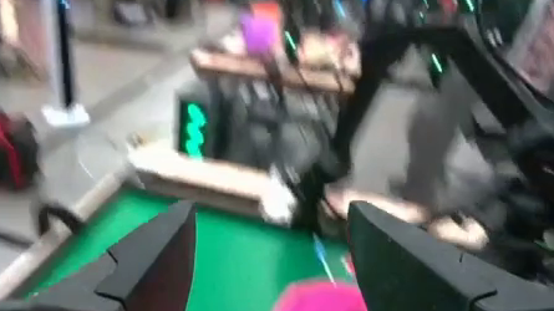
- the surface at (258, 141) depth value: 258.2 cm.
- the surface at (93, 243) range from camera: 65.0 cm.
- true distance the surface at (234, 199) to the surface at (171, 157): 22.4 cm.
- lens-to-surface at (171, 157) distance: 93.3 cm.
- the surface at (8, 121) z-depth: 199.4 cm.
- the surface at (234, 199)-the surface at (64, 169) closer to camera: The surface at (234, 199).
